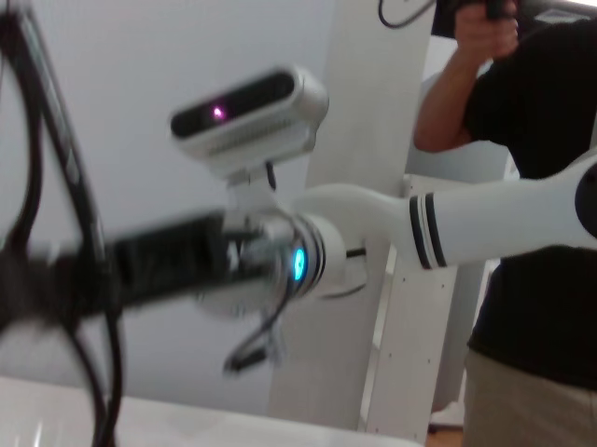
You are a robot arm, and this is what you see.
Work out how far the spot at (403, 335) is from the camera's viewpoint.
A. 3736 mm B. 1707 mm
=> B.
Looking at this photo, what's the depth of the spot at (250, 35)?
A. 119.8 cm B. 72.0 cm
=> B.
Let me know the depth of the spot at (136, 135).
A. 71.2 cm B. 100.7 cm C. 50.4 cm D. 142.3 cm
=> A.
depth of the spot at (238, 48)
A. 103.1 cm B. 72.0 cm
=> B.
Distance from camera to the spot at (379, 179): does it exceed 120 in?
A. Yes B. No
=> B.
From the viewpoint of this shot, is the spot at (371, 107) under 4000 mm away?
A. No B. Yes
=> B.
